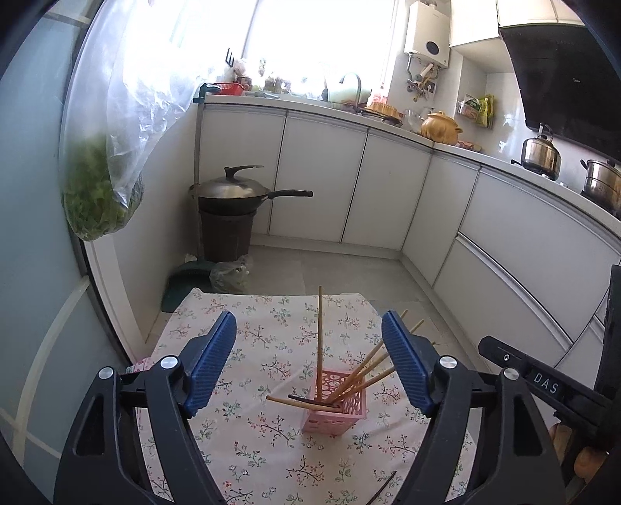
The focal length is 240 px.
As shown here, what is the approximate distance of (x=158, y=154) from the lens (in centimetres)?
60.5

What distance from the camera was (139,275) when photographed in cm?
59.5

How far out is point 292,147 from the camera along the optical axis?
1.04m

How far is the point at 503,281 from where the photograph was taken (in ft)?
2.17

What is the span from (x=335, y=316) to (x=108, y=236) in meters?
0.50

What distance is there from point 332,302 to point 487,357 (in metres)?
0.45

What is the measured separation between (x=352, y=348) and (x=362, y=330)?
6.8cm

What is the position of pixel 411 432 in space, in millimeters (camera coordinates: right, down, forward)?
(177, 314, 307)

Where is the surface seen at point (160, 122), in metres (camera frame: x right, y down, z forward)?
(-0.152, -0.132, 0.179)

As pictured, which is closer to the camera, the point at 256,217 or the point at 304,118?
the point at 304,118

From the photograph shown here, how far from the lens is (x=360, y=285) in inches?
46.24

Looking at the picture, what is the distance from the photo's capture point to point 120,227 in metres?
0.17

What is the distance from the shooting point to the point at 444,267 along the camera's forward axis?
101.7cm

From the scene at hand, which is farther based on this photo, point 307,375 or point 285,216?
point 285,216

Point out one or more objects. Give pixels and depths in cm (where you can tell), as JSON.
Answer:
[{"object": "dark bin", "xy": [229, 218], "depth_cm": 88.6}, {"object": "white cabinets", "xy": [322, 183], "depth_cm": 115.3}, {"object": "dark chopstick", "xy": [382, 488]}, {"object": "floral tablecloth", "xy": [268, 334], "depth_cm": 46.5}, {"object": "pink perforated holder", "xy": [336, 406]}]

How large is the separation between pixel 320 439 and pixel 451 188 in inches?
44.53

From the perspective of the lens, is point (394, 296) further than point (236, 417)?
Yes

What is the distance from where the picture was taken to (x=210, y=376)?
8.0cm
